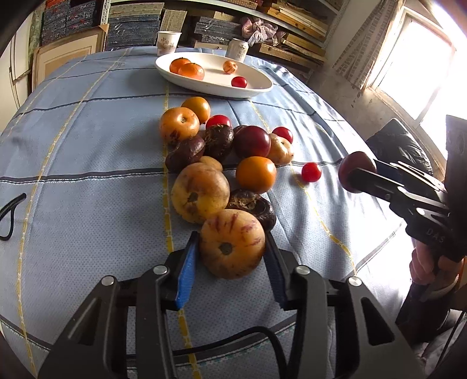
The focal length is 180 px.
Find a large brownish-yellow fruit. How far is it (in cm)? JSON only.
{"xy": [200, 190], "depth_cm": 12.4}
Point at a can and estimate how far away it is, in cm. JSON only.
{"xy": [237, 49], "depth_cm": 43.9}
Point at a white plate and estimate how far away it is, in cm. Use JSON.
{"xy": [214, 87], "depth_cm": 24.5}
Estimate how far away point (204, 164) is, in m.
0.133
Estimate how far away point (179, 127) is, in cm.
16.9
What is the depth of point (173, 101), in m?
0.244
